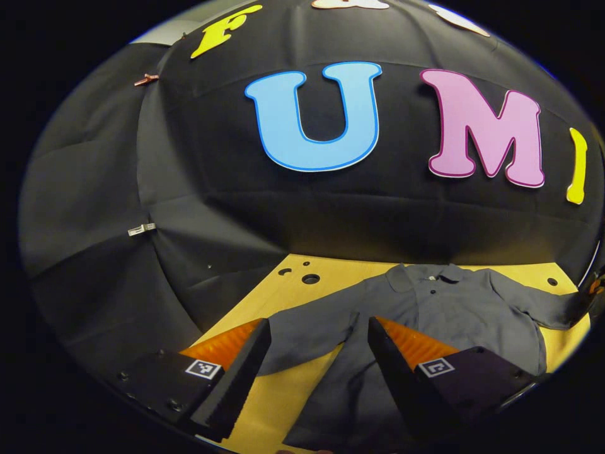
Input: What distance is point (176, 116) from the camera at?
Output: 52.1 cm
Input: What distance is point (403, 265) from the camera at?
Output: 52.6 cm
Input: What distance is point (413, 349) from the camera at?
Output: 8.2 cm
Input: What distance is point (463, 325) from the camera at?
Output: 27.0 cm
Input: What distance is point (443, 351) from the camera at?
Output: 7.1 cm
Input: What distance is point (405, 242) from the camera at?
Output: 49.0 cm
